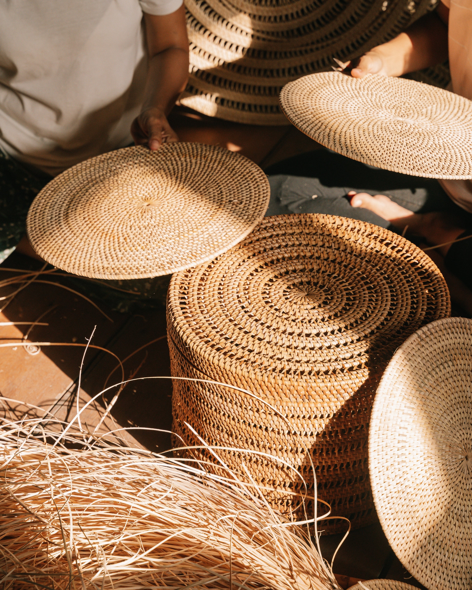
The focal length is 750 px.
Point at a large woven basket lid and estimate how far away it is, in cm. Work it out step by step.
Pixel: (147, 210)
Edges: (28, 233), (269, 189)
Size in pixels = √((269 − 28)² + (233 − 189)²) = 245 px
True size ≈ 37.0 cm
Depth = focal length × true size / size in pixels = 750 × 37.0 / 245 = 113.3 cm
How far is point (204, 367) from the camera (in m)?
1.01
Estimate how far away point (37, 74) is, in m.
1.33
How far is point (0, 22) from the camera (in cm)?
126.0
